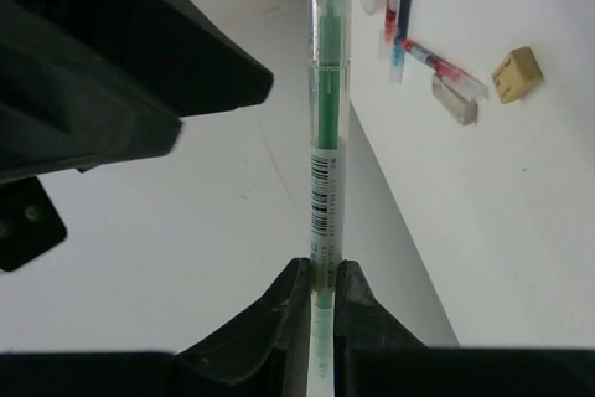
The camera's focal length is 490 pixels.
From this photo, how wide is the tan eraser block? Answer in a sentence. The physical width of the tan eraser block comes out to 1.2in.
depth of the pen at <456, 77>
Answer in a sentence. The pen at <456, 77> lies at roughly 14.7in from the camera.
So how far away from us is the tan eraser block in this picture? Answer in a sentence. The z-distance from the camera to the tan eraser block is 11.2in.
